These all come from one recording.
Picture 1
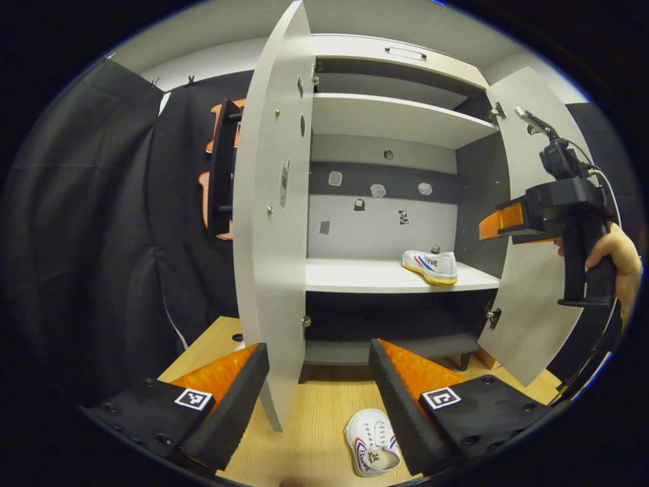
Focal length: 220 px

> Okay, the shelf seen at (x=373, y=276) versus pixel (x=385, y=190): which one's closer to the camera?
the shelf seen at (x=373, y=276)
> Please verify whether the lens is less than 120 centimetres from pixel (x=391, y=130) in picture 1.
yes
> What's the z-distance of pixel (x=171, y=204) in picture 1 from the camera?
78.3 centimetres
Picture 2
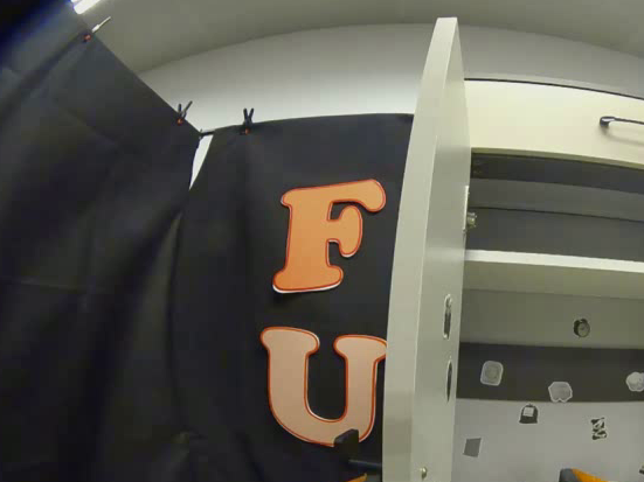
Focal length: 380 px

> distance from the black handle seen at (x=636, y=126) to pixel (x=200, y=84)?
191.5 centimetres
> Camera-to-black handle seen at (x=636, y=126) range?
39.8 centimetres
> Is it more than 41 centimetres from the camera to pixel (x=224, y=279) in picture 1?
yes
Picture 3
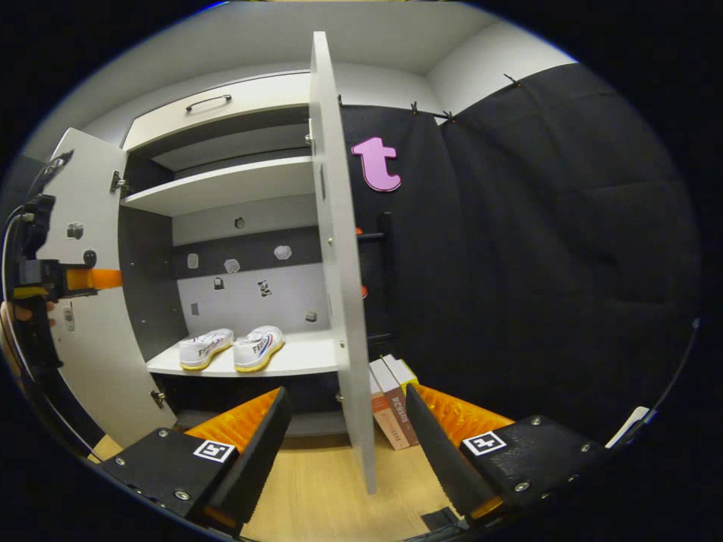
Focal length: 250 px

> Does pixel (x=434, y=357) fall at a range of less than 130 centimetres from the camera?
yes
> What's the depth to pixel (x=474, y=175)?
91.7 centimetres
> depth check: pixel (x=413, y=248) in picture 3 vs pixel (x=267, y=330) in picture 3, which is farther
pixel (x=413, y=248) in picture 3
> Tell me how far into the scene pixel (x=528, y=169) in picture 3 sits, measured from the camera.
69.4 centimetres
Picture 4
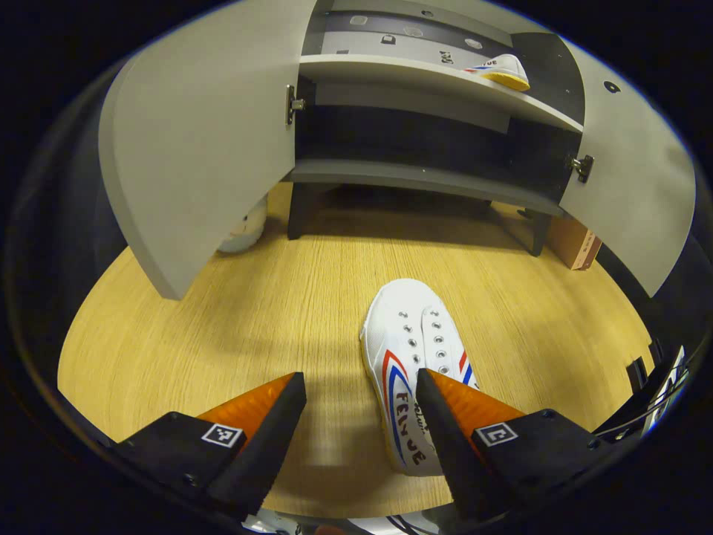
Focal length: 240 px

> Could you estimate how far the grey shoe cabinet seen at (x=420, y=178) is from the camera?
31.7 centimetres
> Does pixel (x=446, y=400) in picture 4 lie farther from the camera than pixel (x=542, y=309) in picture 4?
no
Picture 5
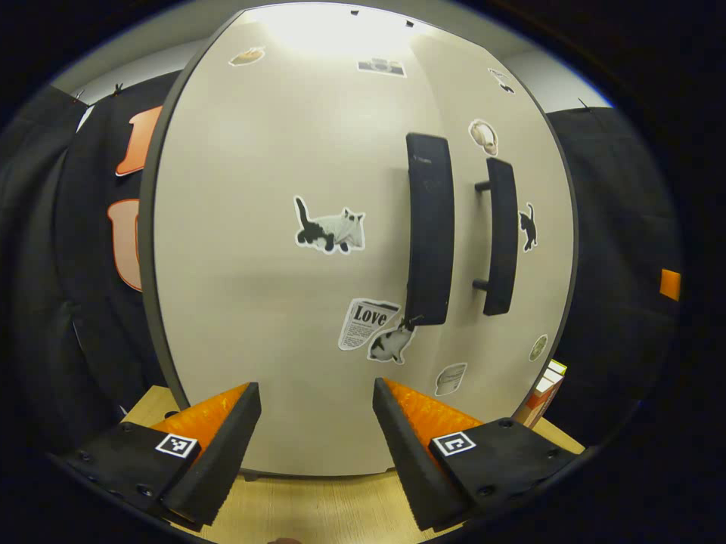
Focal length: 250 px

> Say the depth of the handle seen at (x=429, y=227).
14.3 centimetres
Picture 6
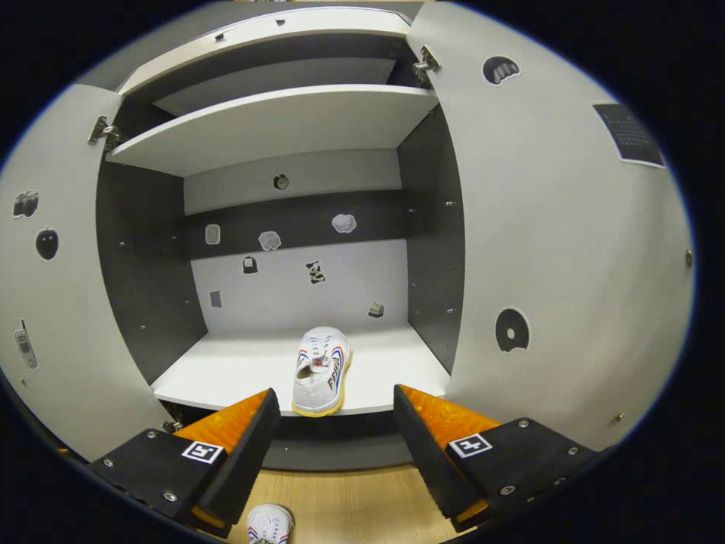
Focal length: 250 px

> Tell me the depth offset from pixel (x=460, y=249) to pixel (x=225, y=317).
21.8 centimetres
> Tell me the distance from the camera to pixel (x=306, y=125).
31.0 centimetres
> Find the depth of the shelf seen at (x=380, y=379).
34.2 centimetres
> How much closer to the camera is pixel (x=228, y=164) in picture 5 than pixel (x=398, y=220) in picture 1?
53.3 centimetres
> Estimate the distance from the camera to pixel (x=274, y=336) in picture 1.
19.4 centimetres
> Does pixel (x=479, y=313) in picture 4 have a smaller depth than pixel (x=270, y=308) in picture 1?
no
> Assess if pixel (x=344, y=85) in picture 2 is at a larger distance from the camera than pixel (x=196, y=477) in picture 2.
yes
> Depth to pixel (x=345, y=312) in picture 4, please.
28.5 centimetres
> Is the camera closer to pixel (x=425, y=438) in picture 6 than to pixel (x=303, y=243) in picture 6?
yes
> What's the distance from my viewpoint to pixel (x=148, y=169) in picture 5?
12.5 centimetres
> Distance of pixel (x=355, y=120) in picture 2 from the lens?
111.2 centimetres
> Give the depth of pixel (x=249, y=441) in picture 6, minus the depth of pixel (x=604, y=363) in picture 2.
-43.8 centimetres
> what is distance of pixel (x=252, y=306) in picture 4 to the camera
27.8 centimetres
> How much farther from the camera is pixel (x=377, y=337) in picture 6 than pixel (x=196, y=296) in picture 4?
20.9 centimetres
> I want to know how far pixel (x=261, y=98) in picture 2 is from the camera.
147.9 centimetres
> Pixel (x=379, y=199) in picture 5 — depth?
17.9 centimetres
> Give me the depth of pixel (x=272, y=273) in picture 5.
17.0 centimetres
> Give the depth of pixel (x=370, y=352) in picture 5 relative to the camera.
20.2 centimetres
